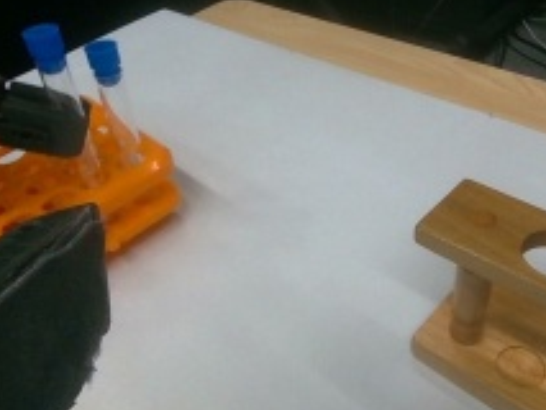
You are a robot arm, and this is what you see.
**Question:** Depth reading at the spot at pixel [403, 73]?
(A) 0.49 m
(B) 0.28 m
(C) 1.44 m
(D) 0.84 m
**Answer:** A

**Question:** Which object lies further away from the lens, the spot at pixel [155, 311] or the spot at pixel [342, 190]?
(A) the spot at pixel [155, 311]
(B) the spot at pixel [342, 190]
**Answer:** B

**Question:** Report the depth value at the spot at pixel [203, 211].
(A) 0.52 m
(B) 0.25 m
(C) 0.17 m
(D) 0.36 m
**Answer:** D

